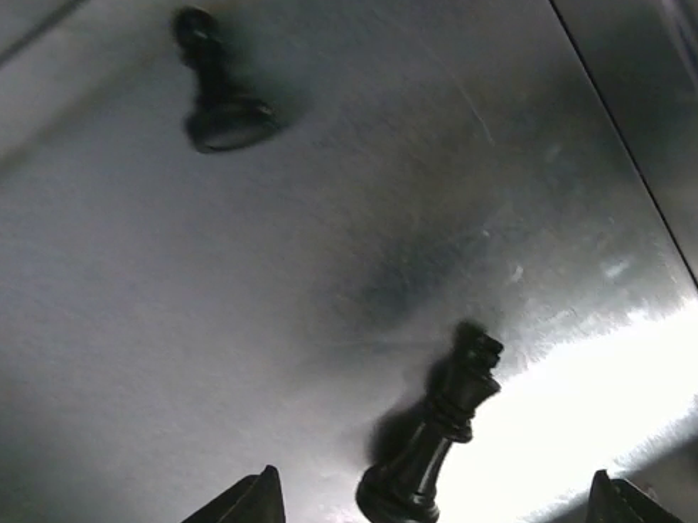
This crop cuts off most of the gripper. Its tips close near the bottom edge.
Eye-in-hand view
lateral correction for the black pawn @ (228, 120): Left
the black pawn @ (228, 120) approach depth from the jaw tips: 0.04 meters
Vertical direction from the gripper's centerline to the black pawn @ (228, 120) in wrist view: Up
